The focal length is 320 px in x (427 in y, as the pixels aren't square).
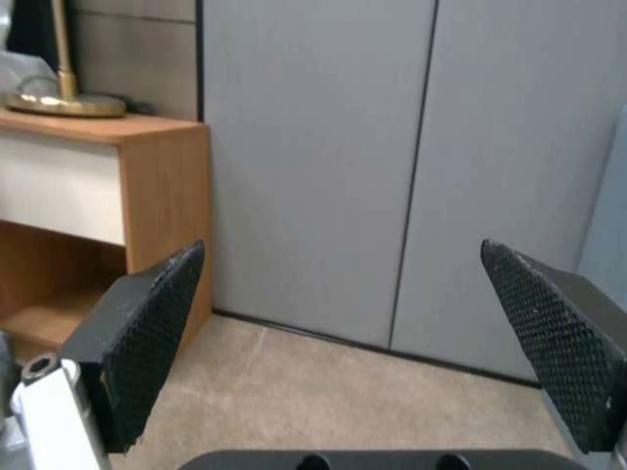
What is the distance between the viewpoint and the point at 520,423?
0.821 m

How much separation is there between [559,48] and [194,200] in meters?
0.872

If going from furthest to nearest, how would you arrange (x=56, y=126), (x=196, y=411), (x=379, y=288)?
(x=379, y=288), (x=196, y=411), (x=56, y=126)

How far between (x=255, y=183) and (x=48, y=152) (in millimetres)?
447

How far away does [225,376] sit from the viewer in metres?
0.812

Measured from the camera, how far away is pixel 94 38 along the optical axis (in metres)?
0.870

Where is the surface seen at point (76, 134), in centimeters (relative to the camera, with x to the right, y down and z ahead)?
(-42.2, -13.7, 56.3)

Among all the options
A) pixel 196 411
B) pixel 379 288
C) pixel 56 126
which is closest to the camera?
pixel 56 126

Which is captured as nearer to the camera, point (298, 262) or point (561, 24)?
point (561, 24)

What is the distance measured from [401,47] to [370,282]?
46.2 cm

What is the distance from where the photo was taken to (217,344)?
0.900 m

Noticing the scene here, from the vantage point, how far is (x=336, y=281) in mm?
916

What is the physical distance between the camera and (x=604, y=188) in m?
0.706

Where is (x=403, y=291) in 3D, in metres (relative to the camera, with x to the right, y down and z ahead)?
(0.253, 0.114, 0.884)

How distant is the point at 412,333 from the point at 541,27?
627mm

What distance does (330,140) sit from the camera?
2.709ft

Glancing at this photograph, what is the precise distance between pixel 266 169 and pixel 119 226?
1.249 ft

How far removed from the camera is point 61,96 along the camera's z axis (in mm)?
692

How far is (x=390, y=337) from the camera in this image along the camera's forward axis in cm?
92.7

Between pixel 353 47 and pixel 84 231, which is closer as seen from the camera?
pixel 84 231

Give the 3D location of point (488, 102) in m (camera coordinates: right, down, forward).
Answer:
(0.403, -0.232, 0.721)

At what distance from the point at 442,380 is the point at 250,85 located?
81.6 cm
